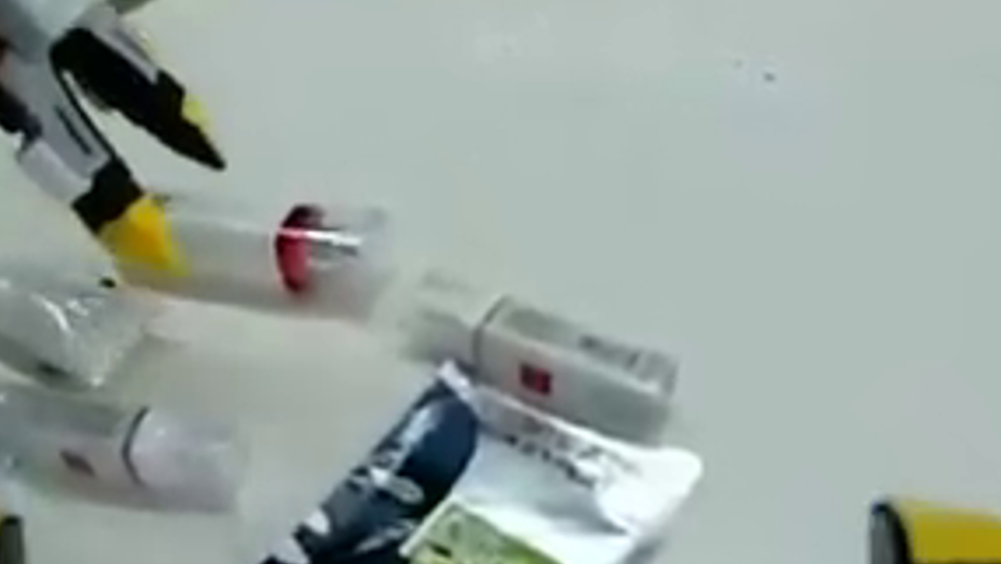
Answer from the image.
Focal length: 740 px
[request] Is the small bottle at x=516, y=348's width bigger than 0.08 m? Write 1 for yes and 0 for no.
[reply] 0
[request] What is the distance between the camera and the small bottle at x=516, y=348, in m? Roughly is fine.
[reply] 0.29 m
